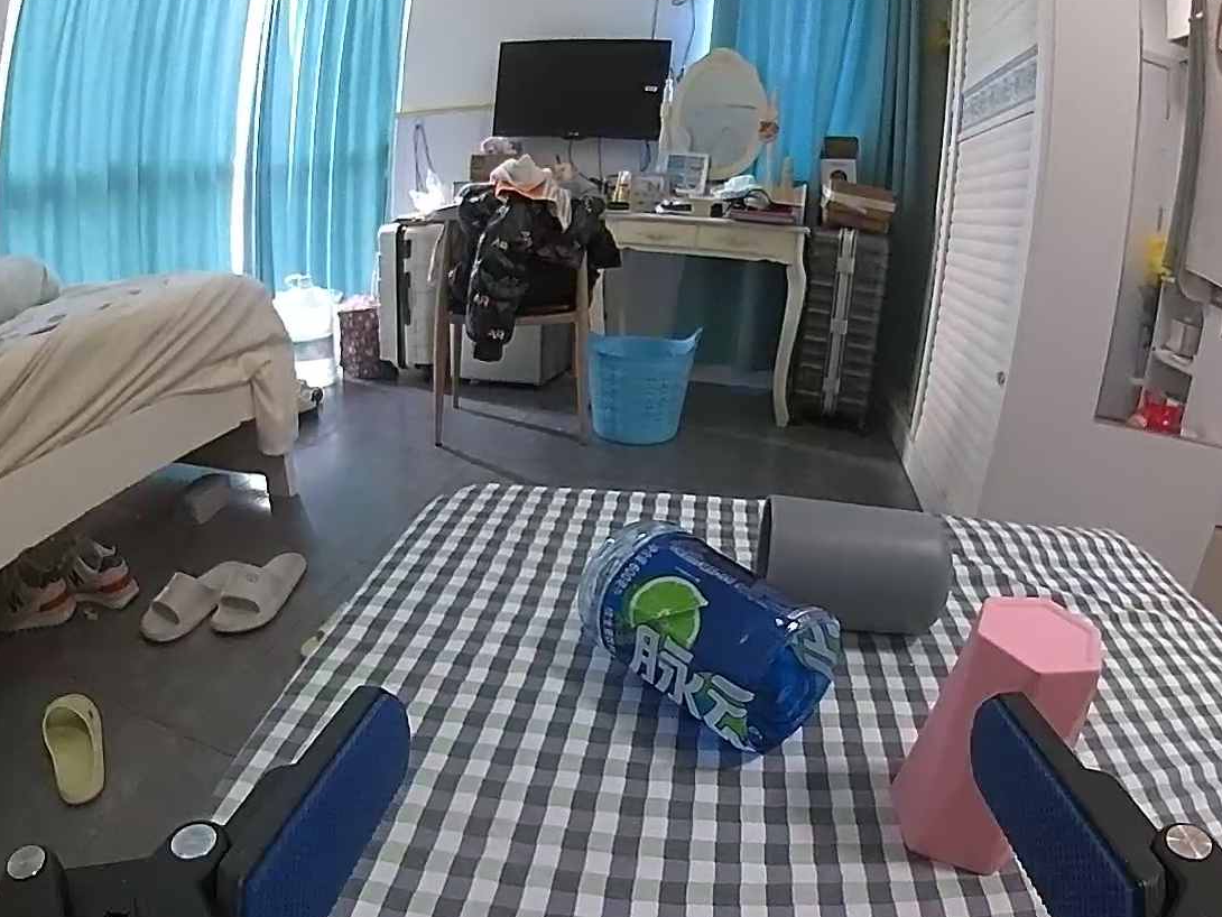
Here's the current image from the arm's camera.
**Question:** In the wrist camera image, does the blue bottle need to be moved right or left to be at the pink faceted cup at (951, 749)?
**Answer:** right

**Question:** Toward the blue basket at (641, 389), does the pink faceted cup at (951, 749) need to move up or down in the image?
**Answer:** up

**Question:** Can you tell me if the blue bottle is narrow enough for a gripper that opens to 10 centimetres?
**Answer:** Yes.

